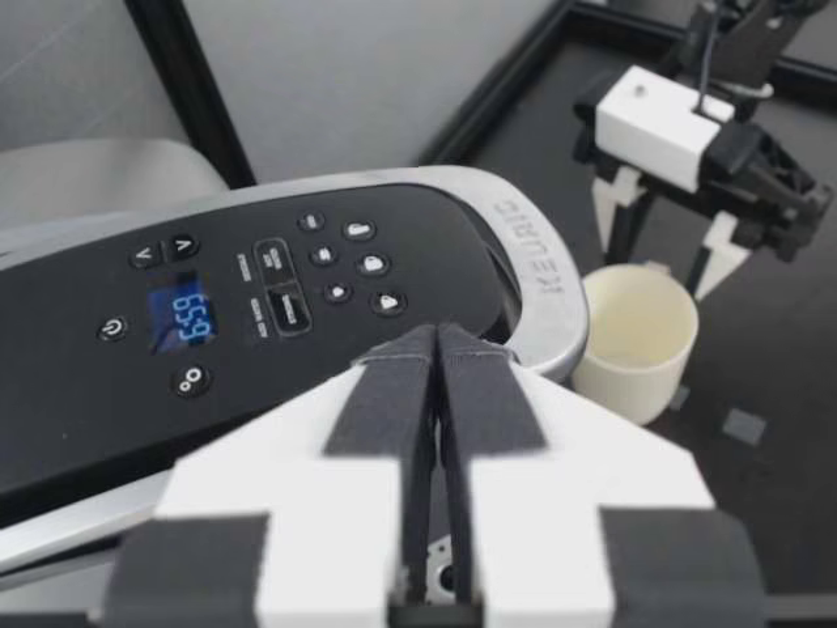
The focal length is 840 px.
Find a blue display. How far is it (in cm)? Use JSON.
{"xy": [181, 306], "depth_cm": 24.4}
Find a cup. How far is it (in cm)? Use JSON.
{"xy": [644, 314], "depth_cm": 50.0}
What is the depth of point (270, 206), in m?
0.272
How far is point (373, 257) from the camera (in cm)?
25.7
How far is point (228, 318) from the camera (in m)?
0.241
